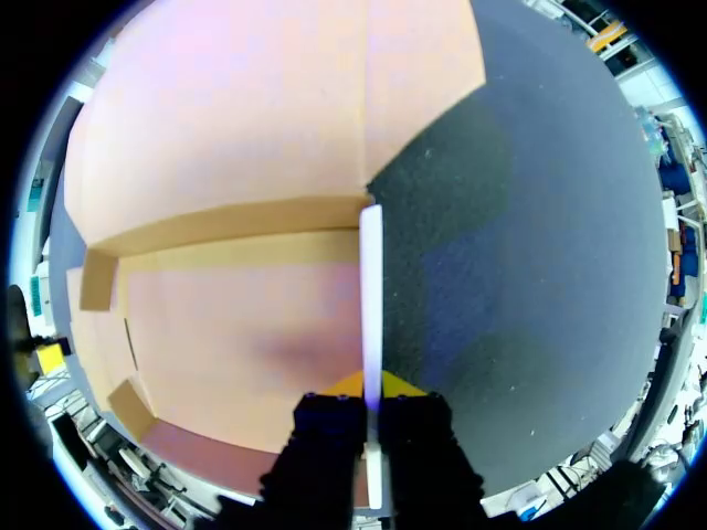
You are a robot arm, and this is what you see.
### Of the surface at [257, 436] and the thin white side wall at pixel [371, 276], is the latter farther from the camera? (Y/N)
N

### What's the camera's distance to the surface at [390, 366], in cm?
The surface at [390, 366] sits about 11.1 cm away.

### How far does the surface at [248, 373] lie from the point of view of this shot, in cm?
The camera is 10.4 cm from the surface at [248, 373].

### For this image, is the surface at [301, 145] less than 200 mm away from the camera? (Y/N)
Y

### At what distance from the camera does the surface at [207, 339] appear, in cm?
About 10.1 cm.

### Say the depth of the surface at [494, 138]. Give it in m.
Close to 0.099 m.

